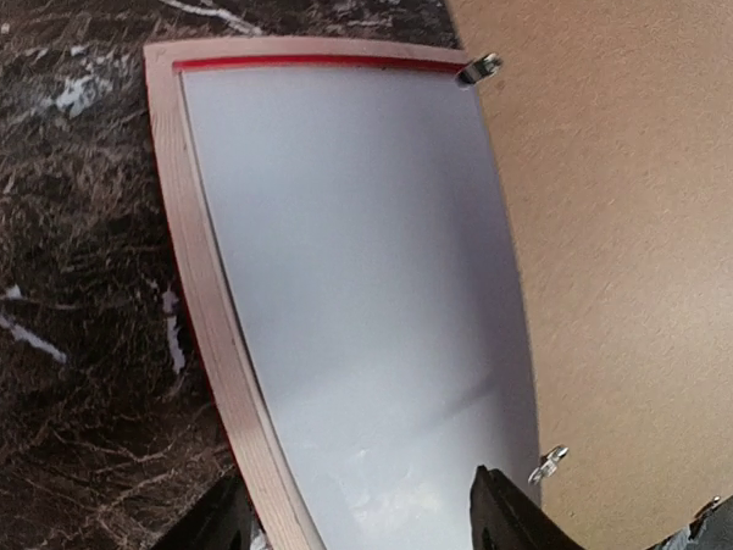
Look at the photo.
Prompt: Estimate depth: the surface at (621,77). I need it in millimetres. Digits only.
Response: 149

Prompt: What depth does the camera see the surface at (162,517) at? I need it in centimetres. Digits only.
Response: 15.2

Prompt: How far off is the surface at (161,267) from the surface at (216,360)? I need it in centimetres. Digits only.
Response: 5.4

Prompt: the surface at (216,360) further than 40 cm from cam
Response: no

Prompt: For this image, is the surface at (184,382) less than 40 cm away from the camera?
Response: yes

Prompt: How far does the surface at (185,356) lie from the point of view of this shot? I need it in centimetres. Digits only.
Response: 17.7

